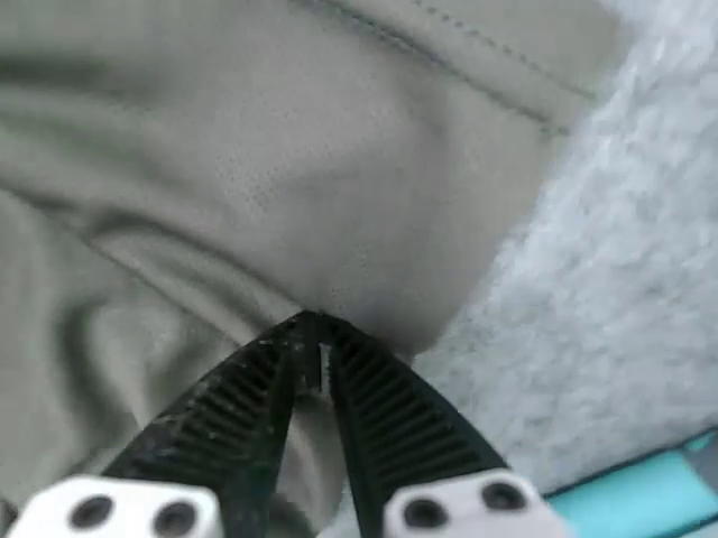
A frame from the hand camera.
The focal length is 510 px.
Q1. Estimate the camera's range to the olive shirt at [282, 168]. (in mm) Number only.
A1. 99

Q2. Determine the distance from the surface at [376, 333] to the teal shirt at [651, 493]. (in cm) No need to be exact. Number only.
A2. 8

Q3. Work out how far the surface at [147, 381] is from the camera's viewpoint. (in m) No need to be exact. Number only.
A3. 0.12

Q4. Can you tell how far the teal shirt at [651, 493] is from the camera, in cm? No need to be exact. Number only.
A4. 12

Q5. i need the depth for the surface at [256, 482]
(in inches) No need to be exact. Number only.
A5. 3

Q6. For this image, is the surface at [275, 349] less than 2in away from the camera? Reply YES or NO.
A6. NO.

